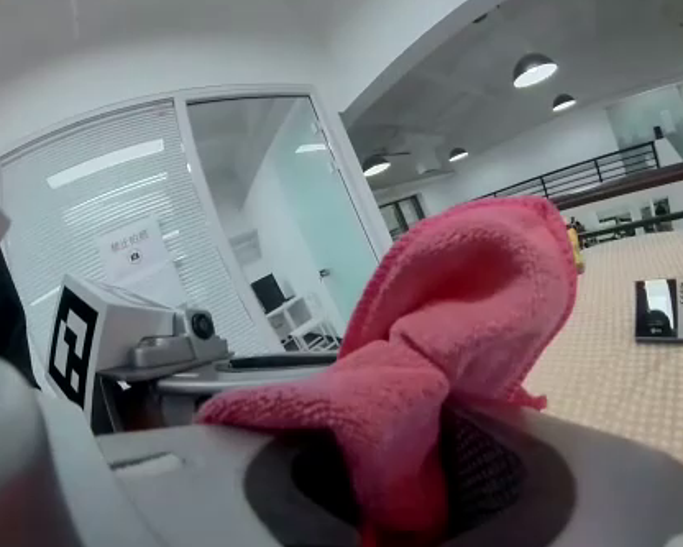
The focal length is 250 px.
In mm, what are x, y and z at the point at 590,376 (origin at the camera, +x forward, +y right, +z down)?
(310, 474, 219)

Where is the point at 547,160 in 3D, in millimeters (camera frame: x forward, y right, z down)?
(4593, 5138, -3047)

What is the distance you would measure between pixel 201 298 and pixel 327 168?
4.313 ft

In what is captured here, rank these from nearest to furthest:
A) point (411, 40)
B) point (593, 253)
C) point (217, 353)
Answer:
point (217, 353) → point (593, 253) → point (411, 40)

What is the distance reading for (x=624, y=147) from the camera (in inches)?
121.93

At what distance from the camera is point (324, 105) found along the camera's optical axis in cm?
183.6

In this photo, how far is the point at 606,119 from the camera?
3.069 metres

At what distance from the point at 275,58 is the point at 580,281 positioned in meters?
2.458

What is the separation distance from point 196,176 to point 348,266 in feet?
4.530

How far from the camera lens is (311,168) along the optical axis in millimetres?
2124

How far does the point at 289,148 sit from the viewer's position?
2113 mm

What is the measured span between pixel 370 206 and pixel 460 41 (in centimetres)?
361.4

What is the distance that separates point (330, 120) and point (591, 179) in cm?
671.1

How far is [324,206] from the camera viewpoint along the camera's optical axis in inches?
86.49

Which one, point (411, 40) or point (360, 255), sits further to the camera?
point (360, 255)

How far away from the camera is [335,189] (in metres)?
2.001

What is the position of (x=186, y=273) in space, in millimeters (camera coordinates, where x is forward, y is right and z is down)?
(1320, -838, 2)

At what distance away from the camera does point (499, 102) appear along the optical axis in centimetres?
426.3

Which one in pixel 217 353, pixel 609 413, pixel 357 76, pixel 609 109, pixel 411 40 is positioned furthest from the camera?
pixel 609 109

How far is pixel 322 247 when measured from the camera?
97.94 inches

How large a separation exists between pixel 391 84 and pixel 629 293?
2.037m

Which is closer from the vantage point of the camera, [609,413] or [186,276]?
[609,413]

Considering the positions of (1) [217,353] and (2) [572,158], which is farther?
(2) [572,158]
